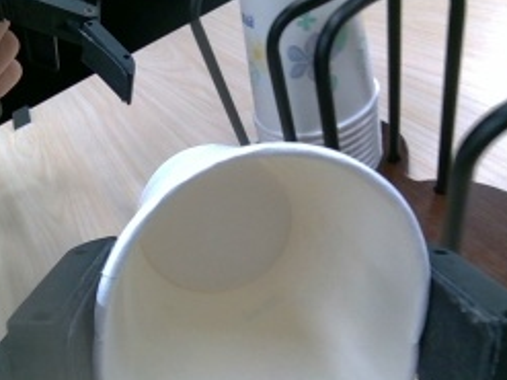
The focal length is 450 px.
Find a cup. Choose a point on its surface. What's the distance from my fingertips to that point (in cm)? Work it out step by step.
Where the fingertips would meet: pixel (252, 265), depth ≈ 11.2 cm
Cup: pixel (263, 288), depth ≈ 14.1 cm
Forward = object depth - fingertip depth = 14.1 - 11.2 = 2.9 cm
Right of the fingertips ≈ 0.6 cm
Down from the fingertips ≈ 0.9 cm
Straight-line distance = √(forward² + right² + down²) = √(2.9² + 0.6² + 0.9²) = 3.1 cm
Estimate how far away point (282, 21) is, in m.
0.181
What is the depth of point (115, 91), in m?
0.240
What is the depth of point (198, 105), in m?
0.407
